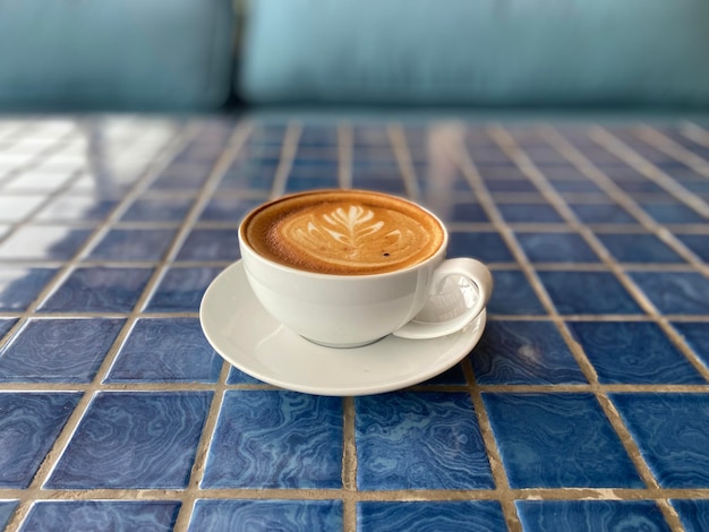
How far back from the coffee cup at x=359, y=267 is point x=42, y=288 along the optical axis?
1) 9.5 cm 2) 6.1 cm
1)
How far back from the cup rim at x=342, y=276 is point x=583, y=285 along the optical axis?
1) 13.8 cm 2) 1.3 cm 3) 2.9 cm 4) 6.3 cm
1)
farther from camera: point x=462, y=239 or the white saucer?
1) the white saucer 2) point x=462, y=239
2)
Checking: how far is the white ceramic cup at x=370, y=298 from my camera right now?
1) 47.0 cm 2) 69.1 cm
1)
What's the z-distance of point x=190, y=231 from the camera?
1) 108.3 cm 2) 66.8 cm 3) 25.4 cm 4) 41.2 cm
2)
